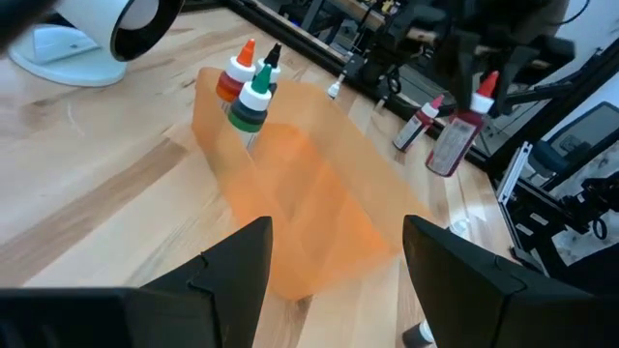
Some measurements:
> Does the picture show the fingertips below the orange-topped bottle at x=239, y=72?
Yes.
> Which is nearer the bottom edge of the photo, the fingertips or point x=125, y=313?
Point x=125, y=313.
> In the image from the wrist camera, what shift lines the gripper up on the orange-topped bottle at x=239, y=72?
8 cm to the left and 5 cm up.
